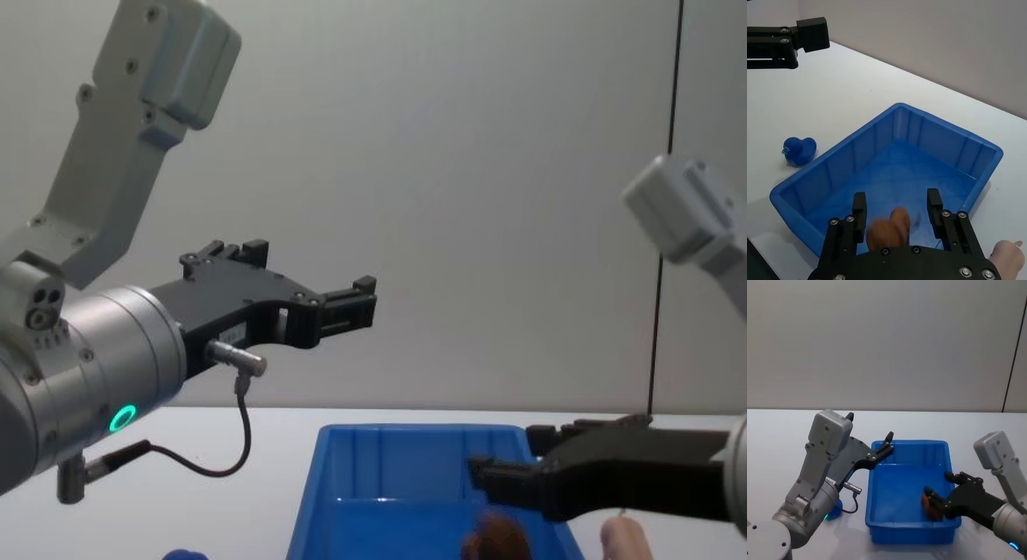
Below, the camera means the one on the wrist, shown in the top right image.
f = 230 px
The depth of the peach-pink doll at x=1005, y=256 is 22.7 cm.
The straight-line distance between pixel x=959, y=108 and pixel x=932, y=149 is 16.9 cm.
The estimated depth of pixel x=887, y=93 from the camera is 53.3 cm.
Ranking pixel x=959, y=108 and the deep blue doll at x=797, y=151 by depth, the farther comes out as pixel x=959, y=108.
The estimated distance from the deep blue doll at x=797, y=151 to pixel x=957, y=181 is 24.6 cm.
